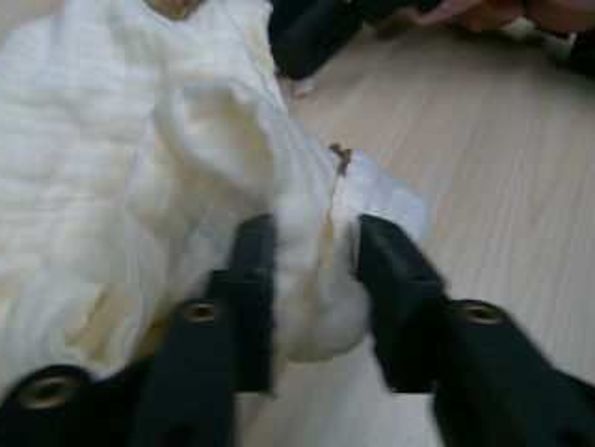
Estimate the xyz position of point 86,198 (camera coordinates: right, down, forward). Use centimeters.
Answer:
(-6.9, -0.8, 13.0)

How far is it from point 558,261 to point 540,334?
0.037m

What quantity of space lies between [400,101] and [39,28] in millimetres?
160

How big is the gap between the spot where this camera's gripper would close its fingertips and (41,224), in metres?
0.083

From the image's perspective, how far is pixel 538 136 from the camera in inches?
8.36

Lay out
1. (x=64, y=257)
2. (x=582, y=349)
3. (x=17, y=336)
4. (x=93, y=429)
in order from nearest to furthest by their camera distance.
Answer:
(x=93, y=429) → (x=17, y=336) → (x=64, y=257) → (x=582, y=349)

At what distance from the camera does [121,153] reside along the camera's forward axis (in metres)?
0.138

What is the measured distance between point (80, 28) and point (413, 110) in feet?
0.496

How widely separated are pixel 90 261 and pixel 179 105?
0.053m

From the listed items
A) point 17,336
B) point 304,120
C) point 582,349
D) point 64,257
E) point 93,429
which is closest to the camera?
point 93,429

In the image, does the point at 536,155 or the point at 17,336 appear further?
the point at 536,155

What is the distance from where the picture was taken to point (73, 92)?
130 mm

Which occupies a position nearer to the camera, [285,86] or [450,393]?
[450,393]

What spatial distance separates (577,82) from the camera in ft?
0.803

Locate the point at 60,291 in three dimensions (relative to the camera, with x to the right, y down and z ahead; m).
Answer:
(-0.057, 0.016, 0.095)

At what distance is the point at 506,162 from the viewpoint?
0.651 feet

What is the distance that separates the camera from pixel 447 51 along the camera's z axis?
238mm

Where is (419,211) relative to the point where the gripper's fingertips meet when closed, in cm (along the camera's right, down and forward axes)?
(3.3, -1.1, 1.5)

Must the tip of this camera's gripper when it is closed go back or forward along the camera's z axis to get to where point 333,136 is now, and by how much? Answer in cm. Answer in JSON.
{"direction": "forward", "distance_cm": 7.3}

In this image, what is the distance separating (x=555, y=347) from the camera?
15.2 centimetres

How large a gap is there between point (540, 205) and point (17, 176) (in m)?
0.207

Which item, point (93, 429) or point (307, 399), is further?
point (307, 399)

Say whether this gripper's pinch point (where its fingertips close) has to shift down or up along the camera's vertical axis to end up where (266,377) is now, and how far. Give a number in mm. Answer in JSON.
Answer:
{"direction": "down", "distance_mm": 22}

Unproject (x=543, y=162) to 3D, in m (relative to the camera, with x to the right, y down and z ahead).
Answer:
(0.121, -0.030, 0.203)

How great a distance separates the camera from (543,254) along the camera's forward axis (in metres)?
0.174

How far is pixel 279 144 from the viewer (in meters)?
0.102

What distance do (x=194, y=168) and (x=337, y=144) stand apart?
8.9 centimetres
